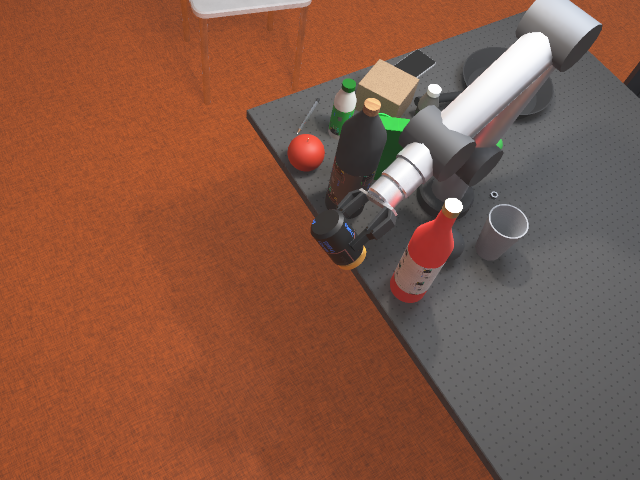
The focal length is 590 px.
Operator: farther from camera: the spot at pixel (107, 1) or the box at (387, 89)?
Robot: The spot at pixel (107, 1).
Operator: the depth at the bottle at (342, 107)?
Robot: About 132 centimetres.
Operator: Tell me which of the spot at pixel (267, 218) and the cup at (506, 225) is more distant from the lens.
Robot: The spot at pixel (267, 218).
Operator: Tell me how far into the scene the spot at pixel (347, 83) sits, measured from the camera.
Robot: About 129 centimetres.
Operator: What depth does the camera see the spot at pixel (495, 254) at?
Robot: About 126 centimetres.
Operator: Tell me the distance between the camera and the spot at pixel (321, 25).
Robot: About 279 centimetres.
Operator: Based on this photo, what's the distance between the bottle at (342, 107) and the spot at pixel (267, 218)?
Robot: About 95 centimetres.
